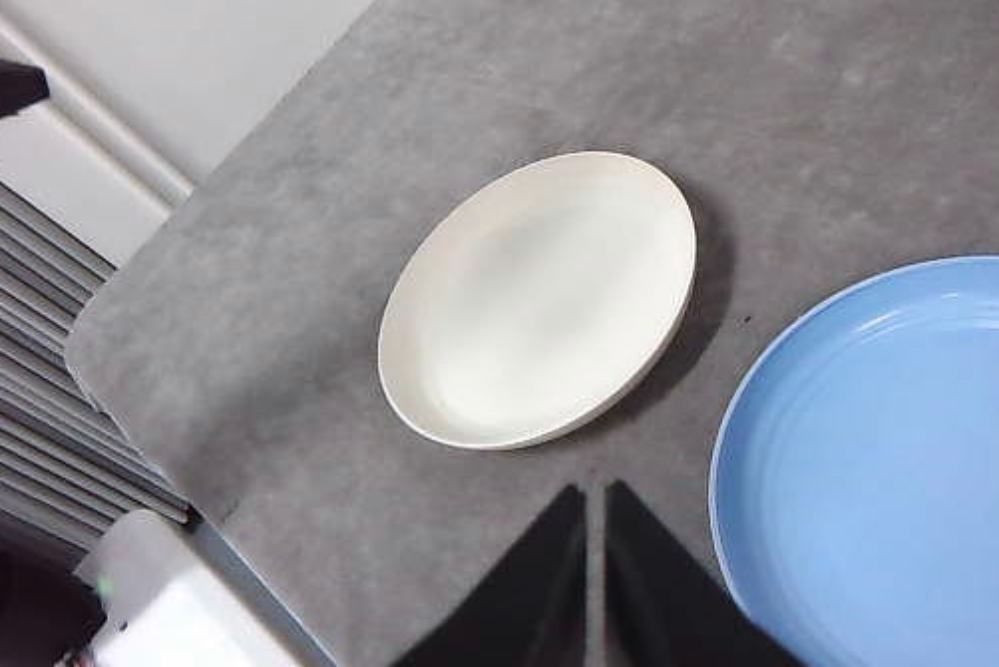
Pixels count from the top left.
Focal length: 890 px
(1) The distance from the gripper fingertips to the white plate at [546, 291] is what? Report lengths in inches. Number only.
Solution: 15.9
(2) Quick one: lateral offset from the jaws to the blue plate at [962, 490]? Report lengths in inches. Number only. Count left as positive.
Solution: -5.8
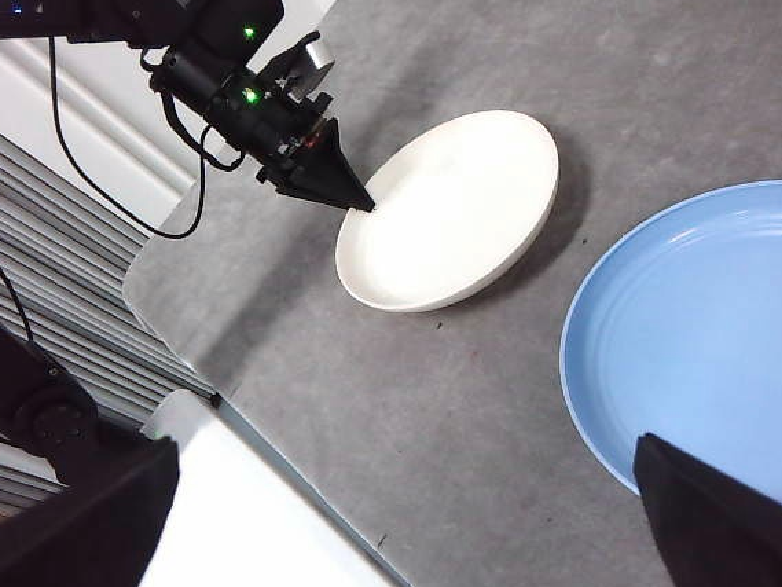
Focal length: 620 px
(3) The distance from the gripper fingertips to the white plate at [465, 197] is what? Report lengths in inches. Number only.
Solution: 15.9
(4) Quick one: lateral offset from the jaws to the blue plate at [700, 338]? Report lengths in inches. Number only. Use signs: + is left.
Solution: -6.5
